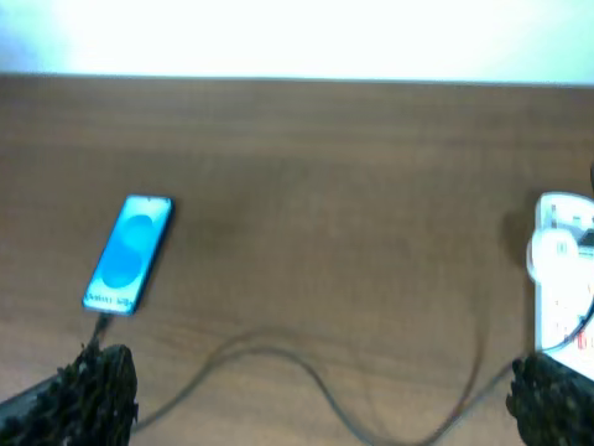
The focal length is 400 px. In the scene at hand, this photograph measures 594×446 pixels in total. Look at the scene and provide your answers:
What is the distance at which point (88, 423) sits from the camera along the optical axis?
82mm

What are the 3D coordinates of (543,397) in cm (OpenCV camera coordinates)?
(5.2, 3.7, 8.1)

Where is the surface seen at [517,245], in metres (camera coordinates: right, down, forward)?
(0.254, 0.026, 0.440)

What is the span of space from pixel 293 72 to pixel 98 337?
18.03 inches

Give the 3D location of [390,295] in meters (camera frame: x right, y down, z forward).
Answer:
(0.106, 0.082, 0.447)

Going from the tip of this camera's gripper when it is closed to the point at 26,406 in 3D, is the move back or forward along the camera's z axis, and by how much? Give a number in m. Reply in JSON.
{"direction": "back", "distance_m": 0.025}

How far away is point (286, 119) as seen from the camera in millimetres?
599

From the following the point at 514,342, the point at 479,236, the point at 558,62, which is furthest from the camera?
the point at 558,62

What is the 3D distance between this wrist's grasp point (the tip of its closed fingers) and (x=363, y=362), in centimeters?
35.2

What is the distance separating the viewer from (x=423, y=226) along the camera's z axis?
47.6 centimetres

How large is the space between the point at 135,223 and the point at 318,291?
0.888 feet

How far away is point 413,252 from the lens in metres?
0.464

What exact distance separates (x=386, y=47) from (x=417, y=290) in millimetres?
335

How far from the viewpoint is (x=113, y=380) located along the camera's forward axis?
0.089m

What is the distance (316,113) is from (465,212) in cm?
26.1

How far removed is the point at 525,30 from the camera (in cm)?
47.1

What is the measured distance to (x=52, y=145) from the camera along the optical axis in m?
0.680

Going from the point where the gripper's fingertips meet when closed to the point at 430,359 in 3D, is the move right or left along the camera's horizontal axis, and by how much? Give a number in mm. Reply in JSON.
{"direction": "right", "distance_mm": 131}

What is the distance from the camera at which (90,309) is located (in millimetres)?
523

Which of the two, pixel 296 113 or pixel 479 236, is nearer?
pixel 479 236

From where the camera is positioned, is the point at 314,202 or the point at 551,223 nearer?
the point at 551,223

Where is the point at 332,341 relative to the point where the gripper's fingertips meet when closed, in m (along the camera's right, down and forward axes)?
(0.032, 0.095, 0.344)

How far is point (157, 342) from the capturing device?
1.586 ft

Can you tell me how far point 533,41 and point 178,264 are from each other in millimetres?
533

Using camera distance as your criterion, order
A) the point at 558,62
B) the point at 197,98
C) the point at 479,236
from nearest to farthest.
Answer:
the point at 479,236 → the point at 558,62 → the point at 197,98

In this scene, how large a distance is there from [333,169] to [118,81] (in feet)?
1.435

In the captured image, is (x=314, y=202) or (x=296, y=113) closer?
(x=314, y=202)
